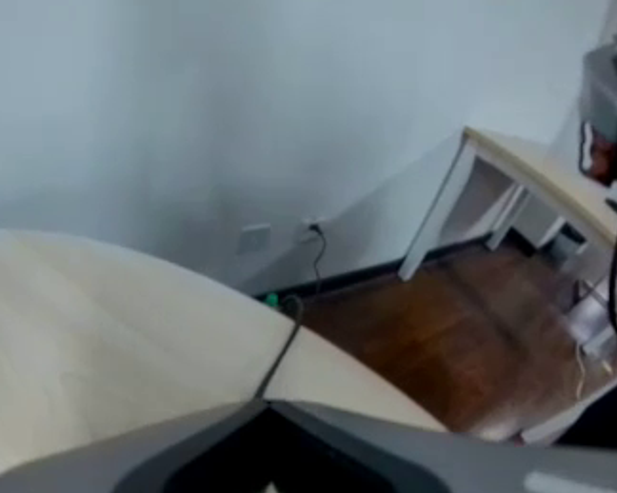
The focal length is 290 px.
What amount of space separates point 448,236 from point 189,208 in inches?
51.20

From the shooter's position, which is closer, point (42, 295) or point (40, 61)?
point (42, 295)

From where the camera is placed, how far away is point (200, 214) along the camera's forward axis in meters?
0.64

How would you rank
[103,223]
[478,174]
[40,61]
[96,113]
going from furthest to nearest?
[478,174], [103,223], [96,113], [40,61]

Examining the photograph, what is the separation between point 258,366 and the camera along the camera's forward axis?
141 millimetres

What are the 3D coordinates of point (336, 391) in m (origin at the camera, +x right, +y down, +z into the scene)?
(0.017, 0.075, 0.142)

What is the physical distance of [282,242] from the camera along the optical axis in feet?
2.80

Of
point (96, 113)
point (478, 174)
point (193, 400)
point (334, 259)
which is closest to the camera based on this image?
point (193, 400)

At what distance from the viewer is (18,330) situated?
0.338ft

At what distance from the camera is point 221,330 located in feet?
0.49

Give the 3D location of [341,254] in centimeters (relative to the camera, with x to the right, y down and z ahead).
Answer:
(12.0, 2.7, 105.1)

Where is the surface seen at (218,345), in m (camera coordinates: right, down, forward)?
(-0.047, 0.053, 0.142)

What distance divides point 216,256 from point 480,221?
1.51 meters

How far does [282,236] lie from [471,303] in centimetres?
112.8

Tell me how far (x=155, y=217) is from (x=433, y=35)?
2.675ft

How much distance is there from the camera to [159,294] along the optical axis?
154 millimetres

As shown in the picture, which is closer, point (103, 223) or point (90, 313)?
point (90, 313)

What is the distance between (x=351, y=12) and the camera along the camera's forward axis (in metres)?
0.51

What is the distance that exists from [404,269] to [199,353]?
1.32 meters

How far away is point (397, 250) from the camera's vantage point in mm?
1255

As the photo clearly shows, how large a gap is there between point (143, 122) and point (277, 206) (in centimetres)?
39.3

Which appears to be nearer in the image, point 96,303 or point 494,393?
point 96,303

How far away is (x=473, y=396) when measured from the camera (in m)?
1.05
